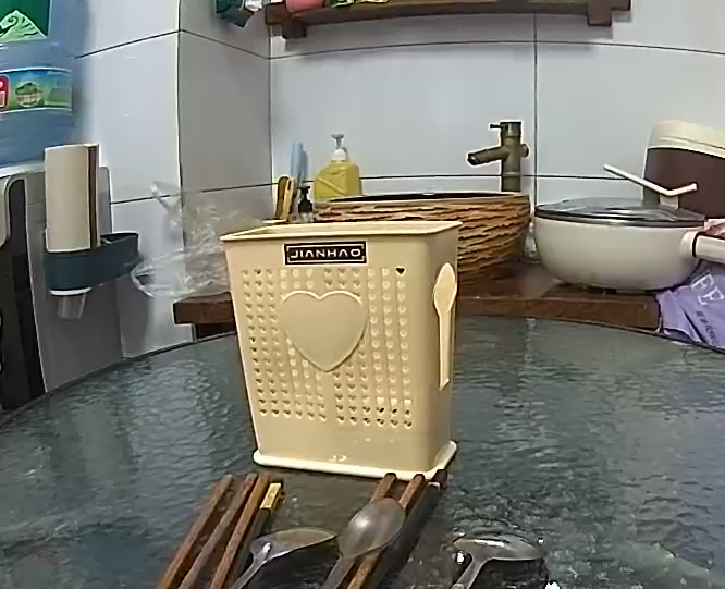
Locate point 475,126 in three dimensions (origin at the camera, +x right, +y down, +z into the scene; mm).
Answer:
(230, -365, 1402)

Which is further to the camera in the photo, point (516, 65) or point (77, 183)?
point (516, 65)

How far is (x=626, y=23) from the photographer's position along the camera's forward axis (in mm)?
1276

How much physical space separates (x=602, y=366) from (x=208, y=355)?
43.5cm

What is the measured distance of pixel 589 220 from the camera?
954 millimetres

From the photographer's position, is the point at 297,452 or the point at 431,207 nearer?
the point at 297,452

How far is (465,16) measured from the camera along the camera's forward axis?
1.366 meters

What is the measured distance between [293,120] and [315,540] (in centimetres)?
129.8

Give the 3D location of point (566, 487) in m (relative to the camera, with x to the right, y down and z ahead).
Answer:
(0.124, 0.116, 0.383)

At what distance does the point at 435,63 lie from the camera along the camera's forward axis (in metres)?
1.400

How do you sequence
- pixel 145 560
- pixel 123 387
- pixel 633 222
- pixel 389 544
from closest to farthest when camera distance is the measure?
pixel 389 544, pixel 145 560, pixel 123 387, pixel 633 222

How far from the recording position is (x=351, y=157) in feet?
4.872

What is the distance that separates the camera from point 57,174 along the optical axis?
96.9 centimetres

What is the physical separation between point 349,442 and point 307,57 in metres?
1.238

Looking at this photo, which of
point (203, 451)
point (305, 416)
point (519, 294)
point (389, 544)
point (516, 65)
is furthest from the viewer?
point (516, 65)

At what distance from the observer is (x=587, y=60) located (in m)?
1.315

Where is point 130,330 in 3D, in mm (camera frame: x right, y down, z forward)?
(-449, 54, 1240)

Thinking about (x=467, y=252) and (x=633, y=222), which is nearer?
(x=633, y=222)

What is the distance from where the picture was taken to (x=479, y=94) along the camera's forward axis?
54.65 inches

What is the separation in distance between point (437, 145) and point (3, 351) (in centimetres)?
95.1

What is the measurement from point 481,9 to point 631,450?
113.1 cm

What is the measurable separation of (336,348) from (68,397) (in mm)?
381

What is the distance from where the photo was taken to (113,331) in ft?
4.010
